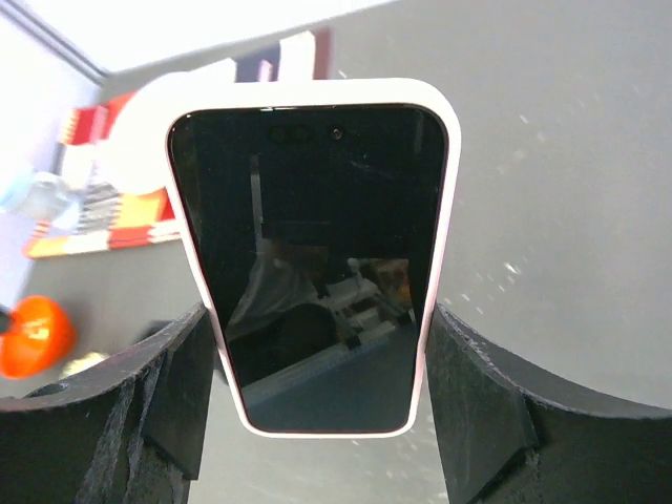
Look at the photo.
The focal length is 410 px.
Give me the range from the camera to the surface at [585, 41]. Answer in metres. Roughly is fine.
approximately 0.43 m
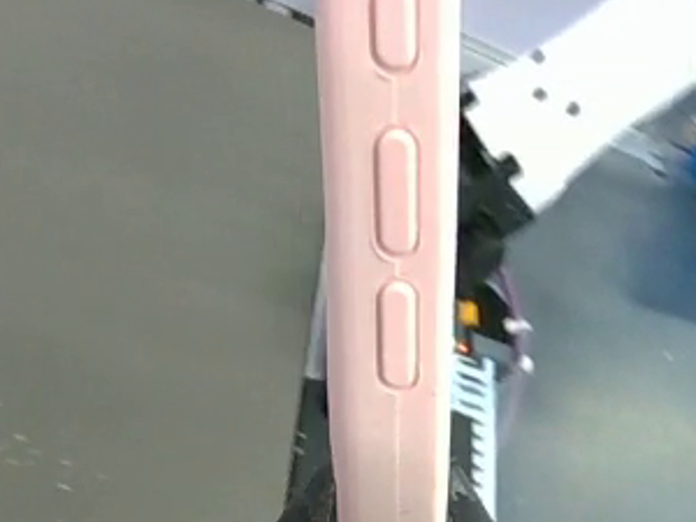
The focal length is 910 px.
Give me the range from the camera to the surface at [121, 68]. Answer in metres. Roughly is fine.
approximately 0.63 m
